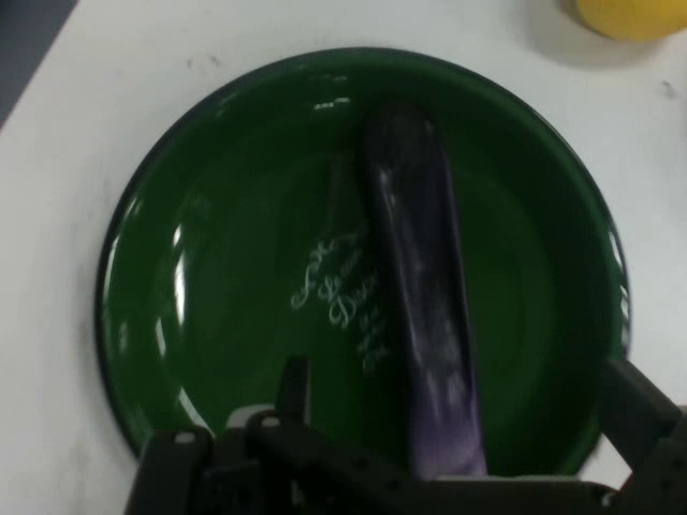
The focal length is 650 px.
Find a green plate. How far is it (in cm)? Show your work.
Location: (215, 321)
Edge pixels: (107, 241), (626, 273)
Size in the image = √((626 − 107)² + (273 − 241)²) = 520 px
Real size ≈ 22.5 cm
Distance = focal length × real size / size in the image = 650 × 22.5 / 520 = 28.1 cm
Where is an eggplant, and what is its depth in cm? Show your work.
Location: (421, 321)
Edge pixels: (395, 296), (464, 285)
Size in the image = √((464 − 395)² + (296 − 285)²) = 70 px
Real size ≈ 3.1 cm
Distance = focal length × real size / size in the image = 650 × 3.1 / 70 = 28.8 cm
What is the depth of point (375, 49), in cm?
29.7
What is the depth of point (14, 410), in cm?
28.7
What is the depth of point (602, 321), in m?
0.28
